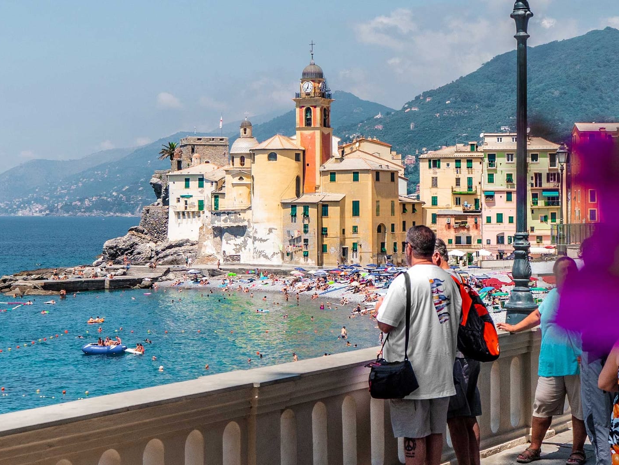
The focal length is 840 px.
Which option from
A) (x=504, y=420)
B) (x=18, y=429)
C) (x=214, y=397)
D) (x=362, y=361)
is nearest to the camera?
(x=18, y=429)

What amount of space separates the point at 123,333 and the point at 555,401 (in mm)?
45648

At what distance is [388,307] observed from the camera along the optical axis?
5.06 m

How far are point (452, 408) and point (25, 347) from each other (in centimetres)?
4405

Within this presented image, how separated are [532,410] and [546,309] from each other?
135cm

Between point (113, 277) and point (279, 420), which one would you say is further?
point (113, 277)

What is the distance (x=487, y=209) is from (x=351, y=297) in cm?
1711

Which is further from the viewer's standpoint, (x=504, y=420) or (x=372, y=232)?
(x=372, y=232)

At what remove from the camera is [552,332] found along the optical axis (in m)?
6.73

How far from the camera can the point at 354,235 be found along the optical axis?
72292mm

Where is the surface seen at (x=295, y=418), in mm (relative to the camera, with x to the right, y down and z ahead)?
(-83, 1136, 5160)

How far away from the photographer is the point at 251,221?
255 feet

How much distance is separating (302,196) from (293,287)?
10898 millimetres

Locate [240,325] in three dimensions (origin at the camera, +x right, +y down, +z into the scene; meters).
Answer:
(-4.29, 5.77, 52.51)

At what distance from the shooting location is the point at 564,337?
6707 millimetres

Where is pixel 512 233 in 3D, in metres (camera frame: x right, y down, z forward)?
(16.47, 0.05, 68.89)

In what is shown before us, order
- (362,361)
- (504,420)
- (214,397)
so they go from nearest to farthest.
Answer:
(214,397)
(362,361)
(504,420)

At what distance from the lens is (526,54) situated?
1013 cm

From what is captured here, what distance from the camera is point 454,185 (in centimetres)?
7845

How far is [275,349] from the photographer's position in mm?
43160

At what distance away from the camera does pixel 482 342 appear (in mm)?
5440

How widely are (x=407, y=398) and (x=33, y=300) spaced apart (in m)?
66.8
